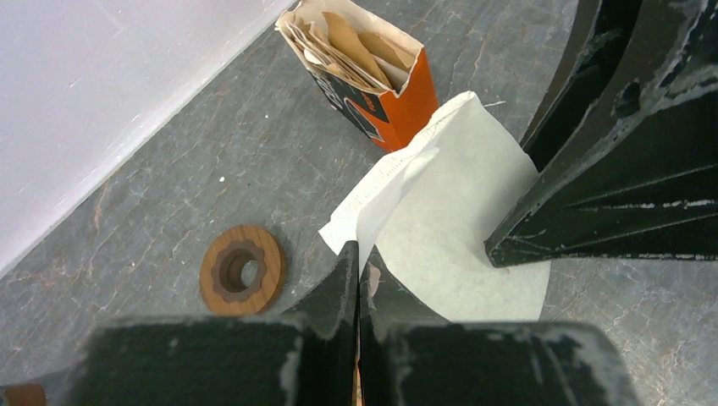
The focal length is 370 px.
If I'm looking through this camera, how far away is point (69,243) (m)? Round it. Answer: 0.51 metres
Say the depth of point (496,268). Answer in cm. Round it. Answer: 15 centimetres
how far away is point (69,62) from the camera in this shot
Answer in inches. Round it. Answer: 17 inches
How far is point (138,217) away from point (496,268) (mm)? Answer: 487 millimetres
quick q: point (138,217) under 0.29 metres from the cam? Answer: no
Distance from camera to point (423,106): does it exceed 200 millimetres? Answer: yes
